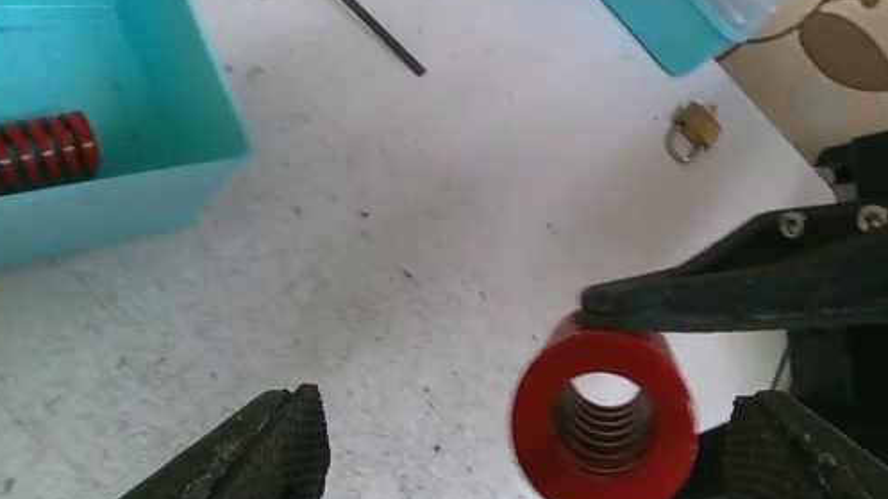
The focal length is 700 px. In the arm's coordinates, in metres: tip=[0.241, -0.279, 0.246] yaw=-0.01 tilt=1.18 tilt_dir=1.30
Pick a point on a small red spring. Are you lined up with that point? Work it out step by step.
Small red spring: pixel (43, 151)
Where the gripper would land if it went straight down: below the image
Error right in the image ~ -0.108 m
Error up in the image ~ 0.146 m
Image right, in the arm's axes = (cos(yaw), sin(yaw)) = (cos(-0.01), sin(-0.01)) = (1.000, -0.010)
Image up, in the arm's axes = (-sin(yaw), cos(yaw)) = (0.010, 1.000)
Move = error right * image right + error up * image up = -0.108 * (1.000, -0.010) + 0.146 * (0.010, 1.000) = (-0.107, 0.147) m
Goal = tip + move = (0.241, -0.279) + (-0.107, 0.147) = (0.134, -0.132) m
Length of the move = sqrt((-0.107)**2 + 0.147**2) = 0.182 m
Lined up (within 0.02 m)? 0.182 >= 0.02, so no
